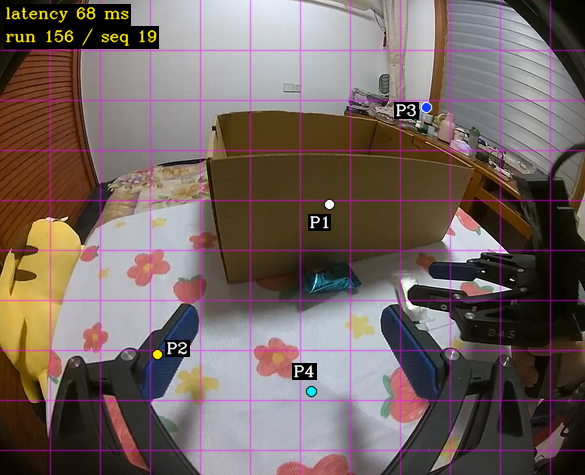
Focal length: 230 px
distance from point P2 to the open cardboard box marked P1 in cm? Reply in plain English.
Measured point to point, point P2 and the open cardboard box marked P1 are 15.4 centimeters apart.
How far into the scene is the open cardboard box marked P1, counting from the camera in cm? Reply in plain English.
The distance between the lens and the open cardboard box marked P1 is 17.5 centimeters.
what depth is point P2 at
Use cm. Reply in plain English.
Point P2 lies at roughly 6.5 centimeters from the camera.
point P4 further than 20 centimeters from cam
No.
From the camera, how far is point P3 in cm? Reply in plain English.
Relative to the camera, point P3 sits at a depth of 144.9 centimeters.
